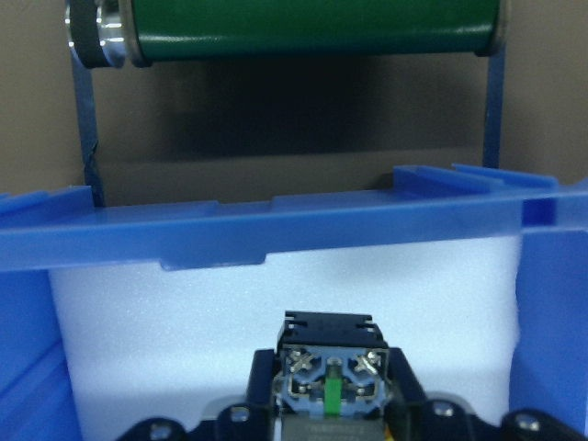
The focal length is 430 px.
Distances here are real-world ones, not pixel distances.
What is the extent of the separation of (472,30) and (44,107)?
229 mm

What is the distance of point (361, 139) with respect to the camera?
0.837ft

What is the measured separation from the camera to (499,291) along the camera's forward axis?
254 mm

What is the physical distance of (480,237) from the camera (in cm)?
14.3

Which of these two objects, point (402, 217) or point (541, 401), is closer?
point (402, 217)

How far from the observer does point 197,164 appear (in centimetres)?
25.4

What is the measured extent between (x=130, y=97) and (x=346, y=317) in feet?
0.58

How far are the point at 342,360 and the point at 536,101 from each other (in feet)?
0.69

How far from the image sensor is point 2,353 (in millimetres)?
199

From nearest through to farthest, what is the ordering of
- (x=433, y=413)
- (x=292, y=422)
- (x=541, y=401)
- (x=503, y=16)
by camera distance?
(x=433, y=413) → (x=292, y=422) → (x=503, y=16) → (x=541, y=401)

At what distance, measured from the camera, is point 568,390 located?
8.86 inches

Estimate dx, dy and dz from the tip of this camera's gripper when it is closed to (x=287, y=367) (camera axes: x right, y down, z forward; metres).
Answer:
(-0.015, -0.009, -0.017)

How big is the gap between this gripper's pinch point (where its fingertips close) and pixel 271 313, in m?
0.09

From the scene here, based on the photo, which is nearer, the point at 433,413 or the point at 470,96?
the point at 433,413

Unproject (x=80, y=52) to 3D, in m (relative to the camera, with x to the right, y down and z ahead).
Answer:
(-0.091, -0.071, 0.180)

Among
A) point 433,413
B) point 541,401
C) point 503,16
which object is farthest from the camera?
point 541,401

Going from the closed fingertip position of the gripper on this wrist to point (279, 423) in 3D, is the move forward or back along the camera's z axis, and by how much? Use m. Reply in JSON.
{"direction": "back", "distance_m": 0.021}

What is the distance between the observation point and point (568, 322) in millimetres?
223

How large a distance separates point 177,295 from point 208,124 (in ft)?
0.33

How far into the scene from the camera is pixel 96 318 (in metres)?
0.24

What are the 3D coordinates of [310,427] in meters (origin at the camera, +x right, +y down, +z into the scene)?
(0.004, 0.065, 0.134)

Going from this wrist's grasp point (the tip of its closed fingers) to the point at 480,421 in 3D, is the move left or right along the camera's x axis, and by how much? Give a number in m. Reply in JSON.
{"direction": "right", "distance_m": 0.037}

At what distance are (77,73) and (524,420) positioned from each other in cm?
26.2

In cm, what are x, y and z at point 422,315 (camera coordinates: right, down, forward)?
(7.5, 5.7, 25.5)

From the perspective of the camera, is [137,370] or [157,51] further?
[137,370]

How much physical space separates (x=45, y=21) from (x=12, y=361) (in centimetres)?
18.2

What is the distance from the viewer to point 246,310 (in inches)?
9.76
